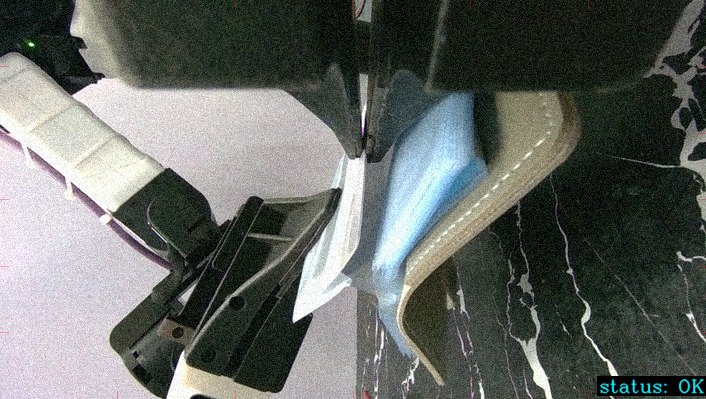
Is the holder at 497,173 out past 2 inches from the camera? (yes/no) yes
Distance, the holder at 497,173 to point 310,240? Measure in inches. 4.0
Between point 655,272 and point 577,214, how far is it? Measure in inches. 1.4
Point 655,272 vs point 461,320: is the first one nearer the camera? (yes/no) yes
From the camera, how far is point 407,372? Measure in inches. 12.0
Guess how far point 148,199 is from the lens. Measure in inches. 11.5
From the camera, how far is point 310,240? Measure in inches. 6.7
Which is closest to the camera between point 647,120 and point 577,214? point 647,120
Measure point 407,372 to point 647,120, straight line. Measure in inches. 10.4
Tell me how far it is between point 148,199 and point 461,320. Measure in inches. 10.1
